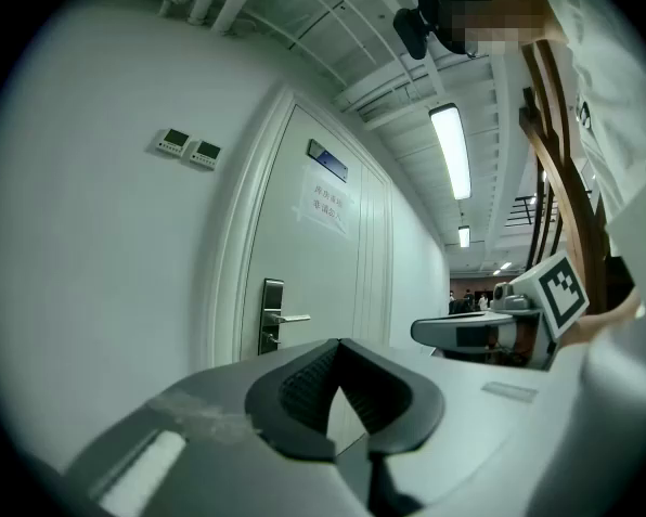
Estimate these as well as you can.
How far off is the surface at (408, 205) from whoever took this picture? Answer in a sentence.
=> The camera is separated from the surface at (408, 205) by 1587 mm.
Give me the depth of the surface at (433, 129). Answer in a sentence.
=> The distance from the camera to the surface at (433, 129) is 998 mm.
Could you tell me how far apart the surface at (367, 263) and the surface at (202, 147) really are? Answer in a sentence.
=> The direct distance between the surface at (367, 263) and the surface at (202, 147) works out to 945 mm.
Distance of the surface at (301, 278) relative to the surface at (433, 129)? Answer in a sentence.
=> As the crow flies, the surface at (433, 129) to the surface at (301, 278) is 1594 mm.
What's the camera's distance to the surface at (286, 182)? Answer in a sentence.
=> The distance between the lens and the surface at (286, 182) is 613 mm.
What's the z-distance of the surface at (315, 307) from the camera? Answer in a sentence.
=> The range from the camera to the surface at (315, 307) is 682 mm.
I want to know how far the surface at (301, 278) is from the camera. Answer in a sentence.
=> Along the camera's viewing axis, the surface at (301, 278) is 645 mm out.
Depth of the surface at (202, 147) from the viewer? Answer in a sentence.
=> Seen from the camera, the surface at (202, 147) lies at a depth of 386 mm.
